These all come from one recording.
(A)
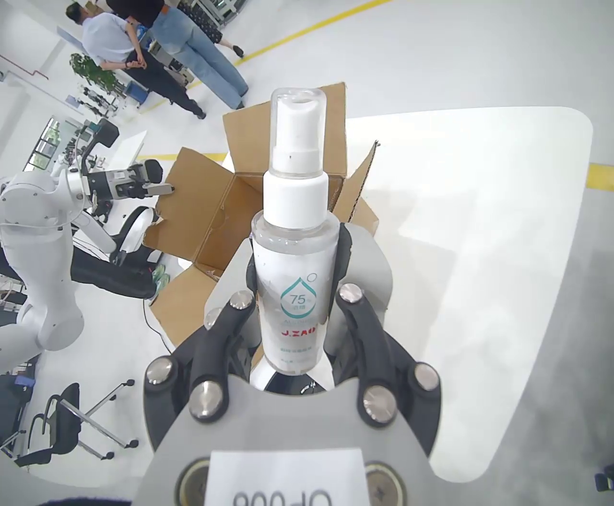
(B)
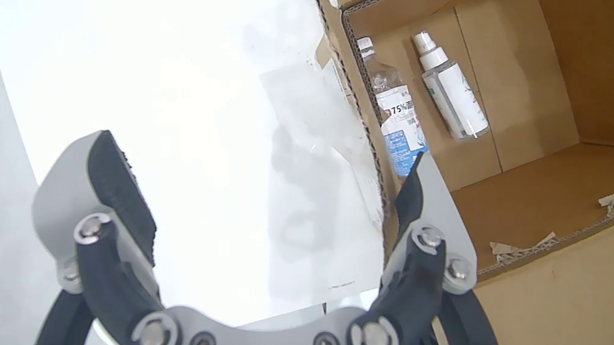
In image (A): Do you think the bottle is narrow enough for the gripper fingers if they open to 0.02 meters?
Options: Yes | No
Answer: No
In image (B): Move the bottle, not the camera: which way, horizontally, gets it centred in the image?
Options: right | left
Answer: left
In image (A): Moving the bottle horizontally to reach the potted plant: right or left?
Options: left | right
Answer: left
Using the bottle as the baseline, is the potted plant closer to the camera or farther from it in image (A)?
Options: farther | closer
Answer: farther
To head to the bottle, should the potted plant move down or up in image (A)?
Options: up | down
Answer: down
